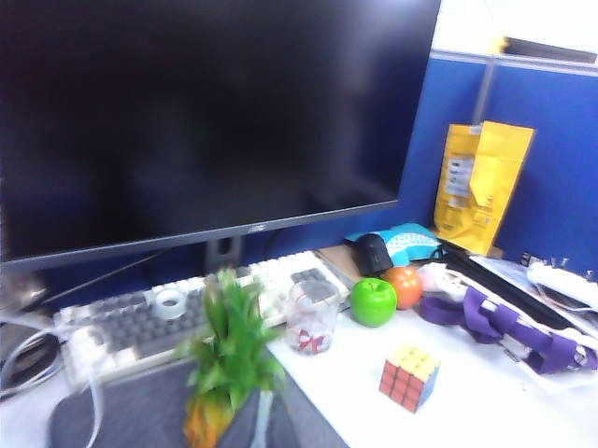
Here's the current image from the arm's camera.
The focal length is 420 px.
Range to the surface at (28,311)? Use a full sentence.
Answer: From the look of it, the surface at (28,311) is 52.0 cm from the camera.
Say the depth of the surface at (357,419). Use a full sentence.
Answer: The surface at (357,419) lies at roughly 54.2 cm from the camera.
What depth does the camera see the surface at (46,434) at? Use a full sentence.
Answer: The surface at (46,434) lies at roughly 47.1 cm from the camera.
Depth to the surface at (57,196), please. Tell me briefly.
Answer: The depth of the surface at (57,196) is 46.1 cm.
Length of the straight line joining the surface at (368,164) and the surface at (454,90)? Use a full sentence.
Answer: Measured in 3D, the distance from the surface at (368,164) to the surface at (454,90) is 39.4 cm.
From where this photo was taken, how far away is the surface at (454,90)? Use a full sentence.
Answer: The surface at (454,90) has a depth from the camera of 96.7 cm.
